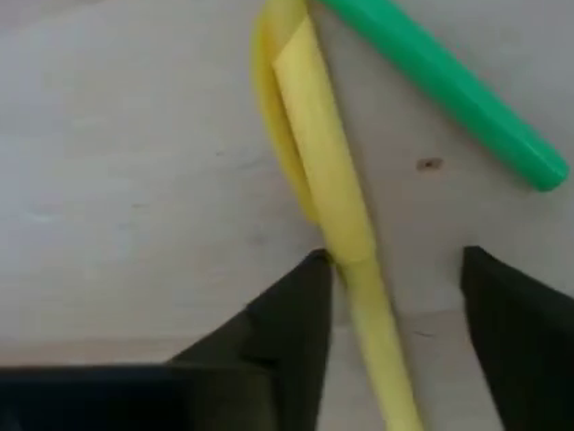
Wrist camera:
[request] Splitting the image with a vertical line between the green marker near (410, 56) and the yellow marker near (321, 145), is the green marker near (410, 56) in the right or left part?
[reply] right
[request] If the picture were reflected across its vertical centre line, is the yellow marker near (321, 145) then to the left or right of the green marker near (410, 56)?
[reply] right
[request] If fog creeps into the image from the top edge, which of the yellow marker near (321, 145) or the green marker near (410, 56) is swallowed first?
[reply] the green marker
